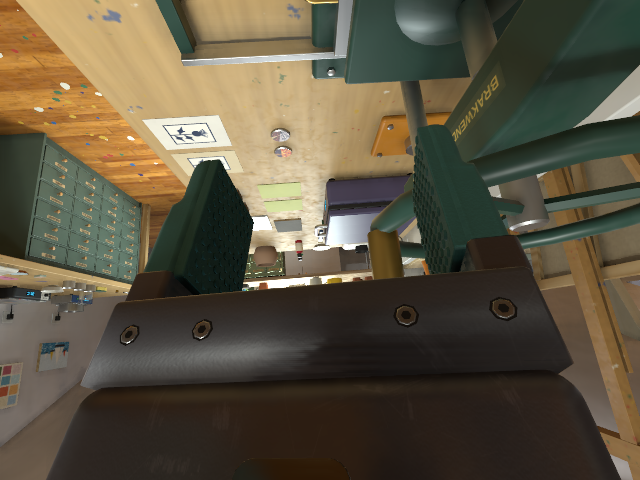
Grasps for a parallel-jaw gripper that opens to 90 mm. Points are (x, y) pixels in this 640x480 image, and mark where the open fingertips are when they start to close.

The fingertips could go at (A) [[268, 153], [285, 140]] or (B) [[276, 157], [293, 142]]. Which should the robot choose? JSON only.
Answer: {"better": "B", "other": "slips"}

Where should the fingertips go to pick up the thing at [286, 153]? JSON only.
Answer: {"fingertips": [[269, 150], [296, 149]]}

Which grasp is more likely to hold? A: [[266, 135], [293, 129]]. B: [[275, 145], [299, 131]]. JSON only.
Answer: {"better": "A", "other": "slips"}

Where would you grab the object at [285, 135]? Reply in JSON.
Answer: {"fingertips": [[266, 133], [294, 132]]}

